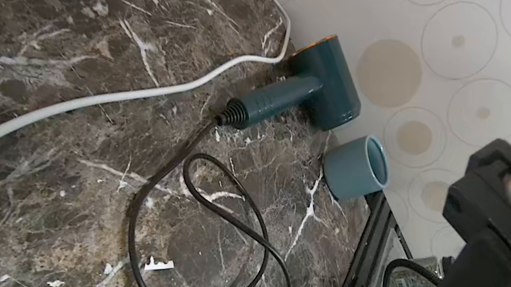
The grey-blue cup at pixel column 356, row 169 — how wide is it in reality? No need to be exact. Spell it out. ninety-seven millimetres
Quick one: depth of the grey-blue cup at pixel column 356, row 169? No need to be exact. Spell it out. five hundred forty-seven millimetres
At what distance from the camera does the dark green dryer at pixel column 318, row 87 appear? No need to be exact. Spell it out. five hundred thirty-three millimetres
